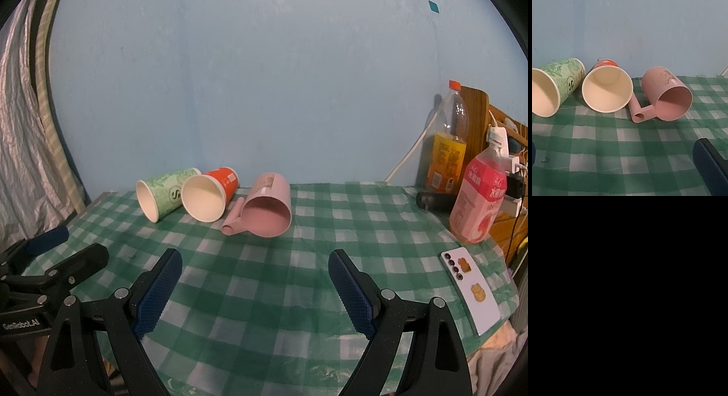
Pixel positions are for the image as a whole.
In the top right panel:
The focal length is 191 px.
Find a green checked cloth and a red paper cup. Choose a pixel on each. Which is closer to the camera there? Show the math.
Green checked cloth: pixel (601, 172), depth ~ 22.9 cm
Red paper cup: pixel (607, 88), depth ~ 38.5 cm
Comparison: 22.9 < 38.5
Closer to the camera: green checked cloth
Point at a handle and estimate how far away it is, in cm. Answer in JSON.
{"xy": [637, 113], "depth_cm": 31.9}
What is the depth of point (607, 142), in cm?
27.9
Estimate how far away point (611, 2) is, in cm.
37.6
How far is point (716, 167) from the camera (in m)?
0.07
